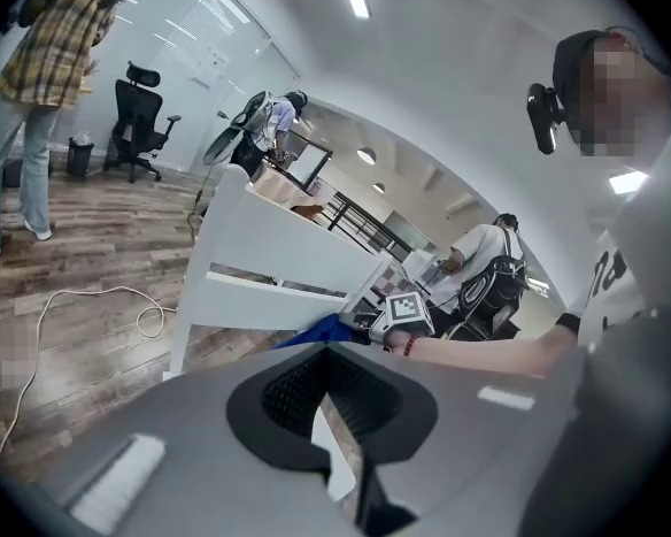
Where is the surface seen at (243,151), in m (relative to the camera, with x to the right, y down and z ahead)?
(-0.838, -1.071, 1.259)

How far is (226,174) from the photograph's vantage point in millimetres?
141

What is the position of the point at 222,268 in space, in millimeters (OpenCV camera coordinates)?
(-856, 9, 1165)

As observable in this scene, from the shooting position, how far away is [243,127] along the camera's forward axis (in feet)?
3.70

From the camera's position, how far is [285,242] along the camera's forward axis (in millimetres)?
231

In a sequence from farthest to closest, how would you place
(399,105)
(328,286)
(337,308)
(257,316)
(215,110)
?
(399,105)
(215,110)
(337,308)
(328,286)
(257,316)

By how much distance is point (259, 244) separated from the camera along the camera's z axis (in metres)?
0.21

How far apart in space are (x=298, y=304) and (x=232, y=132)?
172.6 cm

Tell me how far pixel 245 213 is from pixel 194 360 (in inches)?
33.99

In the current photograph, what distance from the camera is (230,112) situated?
1.70m

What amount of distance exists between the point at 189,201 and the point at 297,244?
2064 mm

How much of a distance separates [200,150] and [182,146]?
0.30 metres

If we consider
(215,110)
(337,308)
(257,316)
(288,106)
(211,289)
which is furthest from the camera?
(215,110)

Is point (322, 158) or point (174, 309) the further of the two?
point (322, 158)

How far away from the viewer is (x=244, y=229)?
0.19 metres

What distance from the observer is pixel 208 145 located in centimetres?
183.4

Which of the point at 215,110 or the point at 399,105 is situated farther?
the point at 399,105

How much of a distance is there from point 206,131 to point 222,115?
0.33 m

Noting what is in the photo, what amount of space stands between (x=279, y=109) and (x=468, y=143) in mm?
2401

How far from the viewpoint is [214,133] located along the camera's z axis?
1770mm

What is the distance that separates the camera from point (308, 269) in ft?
0.93

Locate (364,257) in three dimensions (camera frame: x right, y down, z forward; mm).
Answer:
(59, -23, 348)

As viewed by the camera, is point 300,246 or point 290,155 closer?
point 300,246
